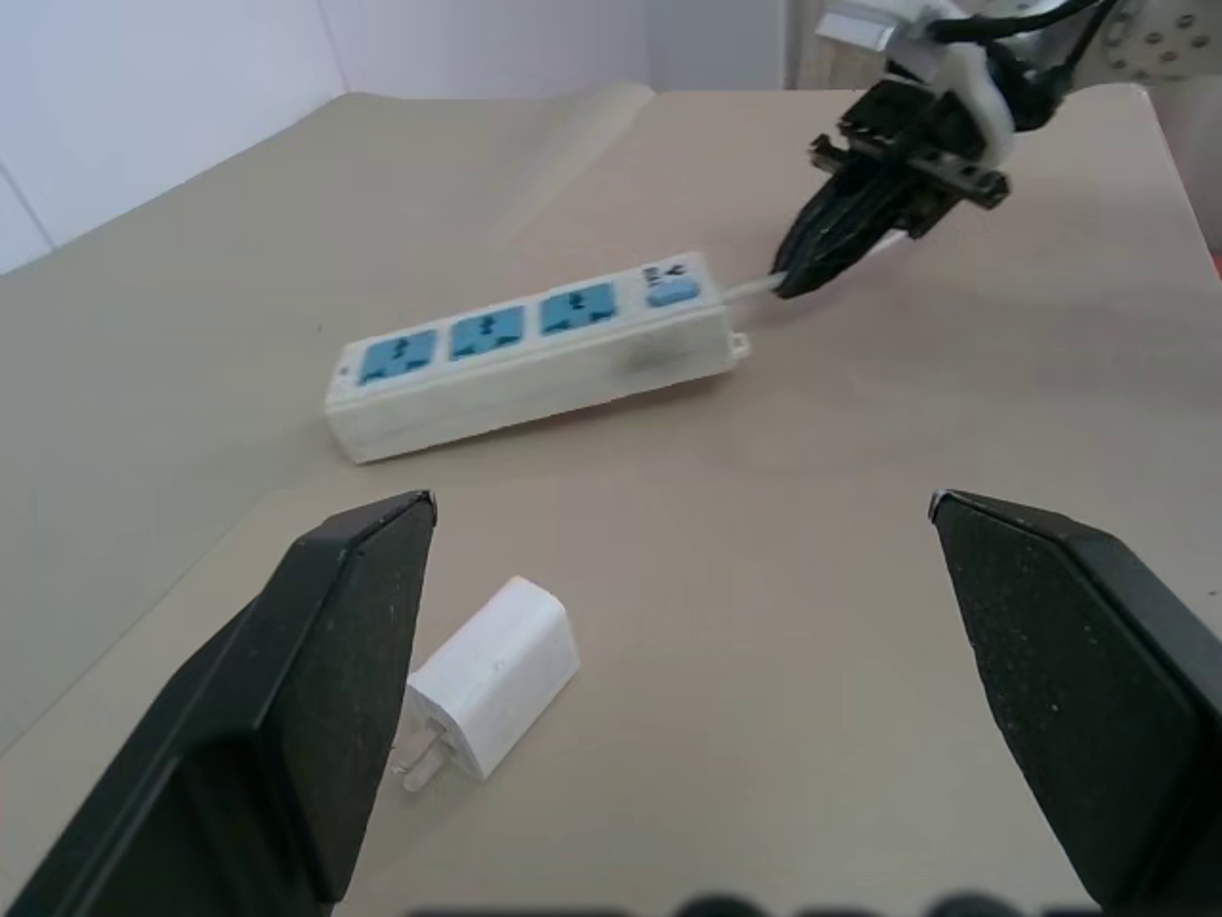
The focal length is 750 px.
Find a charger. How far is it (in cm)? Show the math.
Location: (495, 679)
Edges: (399, 775), (564, 610)
Size in the image = sqrt((564 - 399)^2 + (775 - 610)^2) = 233 px
True size: about 6.8 cm
Distance = focal length * true size / size in the image = 750 * 6.8 / 233 = 21.9 cm
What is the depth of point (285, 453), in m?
0.343
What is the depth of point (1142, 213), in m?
0.424
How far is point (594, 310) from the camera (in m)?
0.326
